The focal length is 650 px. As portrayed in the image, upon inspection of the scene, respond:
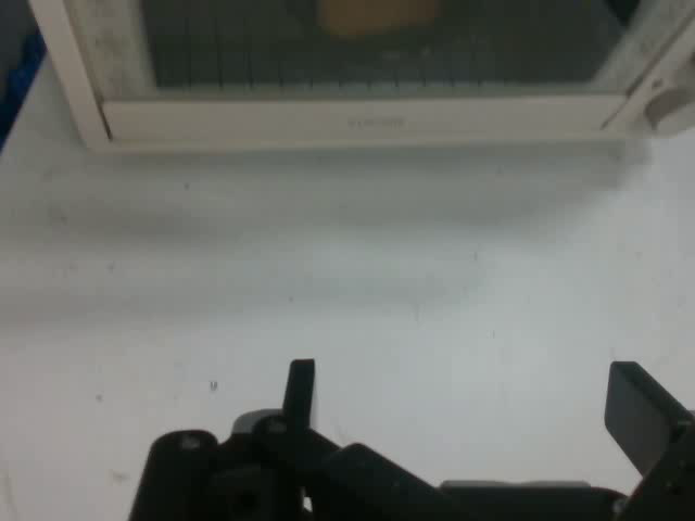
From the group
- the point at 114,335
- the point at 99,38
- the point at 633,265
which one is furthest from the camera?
the point at 633,265

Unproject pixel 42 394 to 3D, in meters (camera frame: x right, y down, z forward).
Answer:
(-0.202, 0.090, 0.439)

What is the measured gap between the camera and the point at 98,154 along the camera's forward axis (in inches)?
20.38

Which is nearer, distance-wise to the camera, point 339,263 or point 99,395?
point 99,395

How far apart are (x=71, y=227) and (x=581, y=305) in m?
0.39

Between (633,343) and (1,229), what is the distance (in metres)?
0.48

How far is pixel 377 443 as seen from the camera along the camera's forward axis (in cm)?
45.2

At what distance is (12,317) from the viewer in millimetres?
458

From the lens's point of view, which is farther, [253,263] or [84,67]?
[253,263]

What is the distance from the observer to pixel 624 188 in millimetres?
566

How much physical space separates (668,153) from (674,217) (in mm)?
64

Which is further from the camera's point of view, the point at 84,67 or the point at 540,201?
the point at 540,201

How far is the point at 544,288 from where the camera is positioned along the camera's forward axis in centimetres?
51.7

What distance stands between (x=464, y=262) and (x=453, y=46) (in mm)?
168

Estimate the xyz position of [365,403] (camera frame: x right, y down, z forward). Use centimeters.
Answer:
(1.2, 10.1, 46.2)

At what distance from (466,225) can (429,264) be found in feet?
0.16

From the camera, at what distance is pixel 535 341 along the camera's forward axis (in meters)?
0.50

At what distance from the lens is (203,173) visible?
0.52m

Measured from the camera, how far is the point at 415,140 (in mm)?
529

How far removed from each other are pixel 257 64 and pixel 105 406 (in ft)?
0.85

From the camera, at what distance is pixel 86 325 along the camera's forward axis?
1.515 feet

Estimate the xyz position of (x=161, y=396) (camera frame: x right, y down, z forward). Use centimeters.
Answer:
(-12.7, 9.3, 44.7)

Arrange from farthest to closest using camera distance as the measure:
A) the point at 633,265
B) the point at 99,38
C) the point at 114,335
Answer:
the point at 633,265 > the point at 114,335 > the point at 99,38
